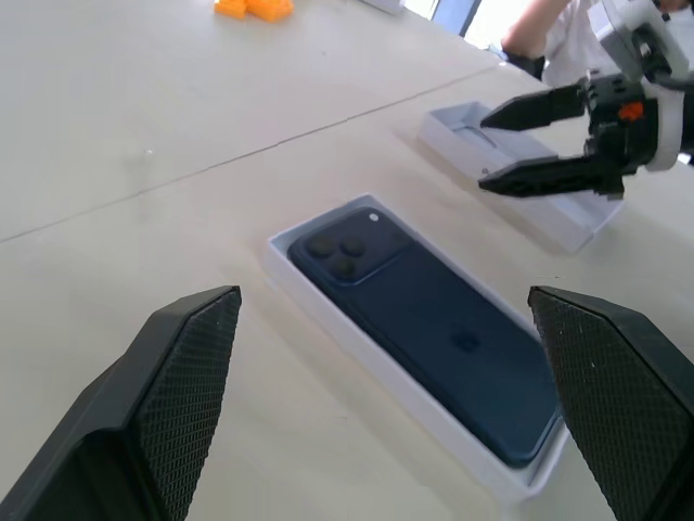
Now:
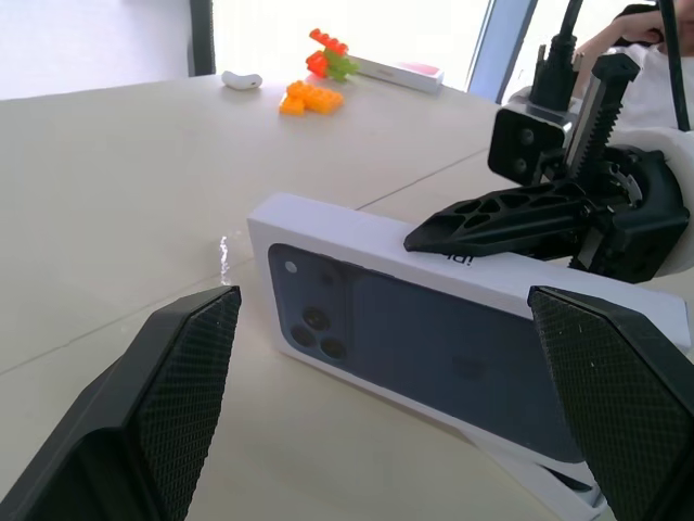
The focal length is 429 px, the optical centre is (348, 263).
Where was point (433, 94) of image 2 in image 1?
[395, 16]
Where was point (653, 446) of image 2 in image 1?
on the gripper
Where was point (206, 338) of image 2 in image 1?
on the gripper
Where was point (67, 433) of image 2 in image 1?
on the gripper
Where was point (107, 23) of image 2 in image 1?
out of view
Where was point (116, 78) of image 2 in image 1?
out of view
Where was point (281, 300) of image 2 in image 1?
moved
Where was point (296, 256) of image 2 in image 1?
moved
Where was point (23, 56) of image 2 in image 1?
out of view
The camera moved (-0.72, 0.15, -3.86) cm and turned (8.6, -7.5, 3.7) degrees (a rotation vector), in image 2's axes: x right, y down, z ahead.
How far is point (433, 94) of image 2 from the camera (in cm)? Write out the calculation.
Match in image 1: (395, 16)
Lens distortion: small
Without the rotation = (395, 16) rotated by (-8.6, 7.5, -3.7) degrees = (434, 88)
Shift in y = 88 − 94 = -6 px, too small to triangulate
Estimated depth ≈ 72.8 cm
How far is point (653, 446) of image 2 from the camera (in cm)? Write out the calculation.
Match in image 1: it moves with the camera, so can't triangulate
Estimated depth ≈ 6.1 cm
